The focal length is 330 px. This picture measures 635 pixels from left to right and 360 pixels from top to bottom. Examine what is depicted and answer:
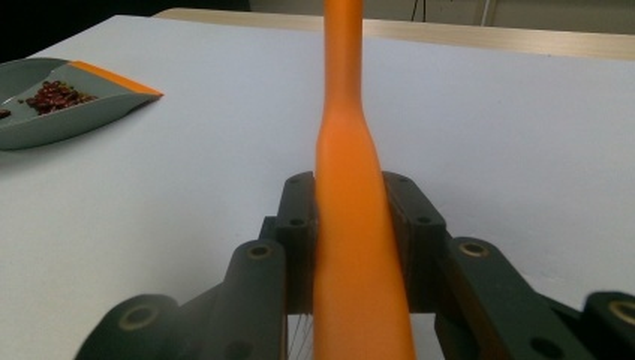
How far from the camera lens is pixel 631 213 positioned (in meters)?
0.158

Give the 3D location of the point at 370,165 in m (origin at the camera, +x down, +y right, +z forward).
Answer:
(-0.005, 0.018, 0.109)

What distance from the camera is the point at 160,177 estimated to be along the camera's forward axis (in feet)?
0.727

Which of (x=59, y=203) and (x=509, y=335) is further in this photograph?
(x=59, y=203)

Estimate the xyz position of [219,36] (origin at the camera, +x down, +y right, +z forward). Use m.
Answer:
(-0.173, -0.119, 0.394)

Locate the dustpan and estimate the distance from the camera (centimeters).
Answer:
(66, 96), 31.3 centimeters

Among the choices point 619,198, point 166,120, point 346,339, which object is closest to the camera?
point 346,339

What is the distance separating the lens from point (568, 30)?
1118mm

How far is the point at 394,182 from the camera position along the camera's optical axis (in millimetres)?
103

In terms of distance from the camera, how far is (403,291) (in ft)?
0.254

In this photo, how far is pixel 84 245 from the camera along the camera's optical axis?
7.37 inches

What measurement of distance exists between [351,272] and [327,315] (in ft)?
0.038

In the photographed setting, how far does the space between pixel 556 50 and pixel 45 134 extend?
0.466m

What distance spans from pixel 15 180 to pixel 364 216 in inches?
11.07

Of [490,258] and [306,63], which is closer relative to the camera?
[490,258]

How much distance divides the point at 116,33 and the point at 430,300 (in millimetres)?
539

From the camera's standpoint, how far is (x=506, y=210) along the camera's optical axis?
0.168 m

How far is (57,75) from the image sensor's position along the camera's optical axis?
36.0cm
